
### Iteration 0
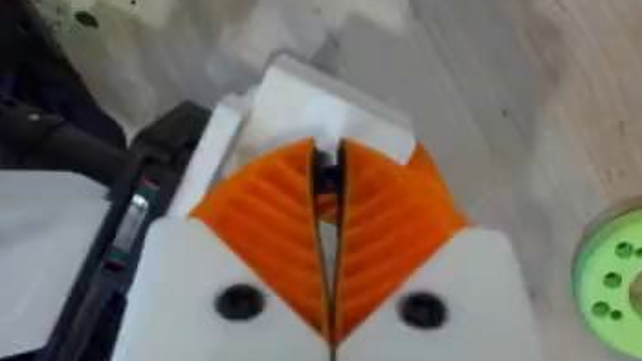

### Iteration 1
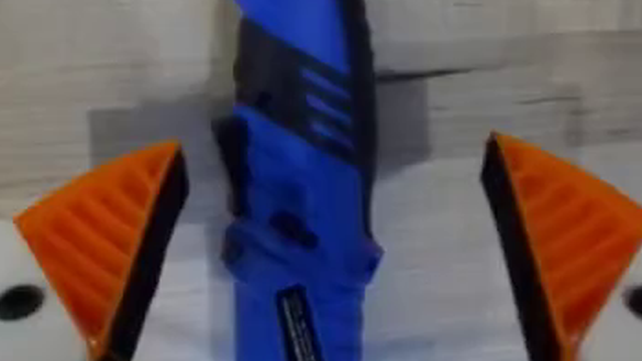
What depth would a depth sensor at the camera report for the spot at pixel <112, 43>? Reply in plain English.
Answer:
Somewhere near 228 mm.
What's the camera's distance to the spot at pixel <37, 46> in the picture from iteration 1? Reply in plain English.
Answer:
224 mm.
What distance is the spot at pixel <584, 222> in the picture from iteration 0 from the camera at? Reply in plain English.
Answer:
It's 389 mm away.
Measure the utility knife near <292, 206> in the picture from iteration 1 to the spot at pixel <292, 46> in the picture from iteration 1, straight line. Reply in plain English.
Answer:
About 51 mm, straight-line.
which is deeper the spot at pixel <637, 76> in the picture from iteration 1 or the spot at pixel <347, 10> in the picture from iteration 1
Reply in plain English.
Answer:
The spot at pixel <637, 76> in the picture from iteration 1 is more distant.
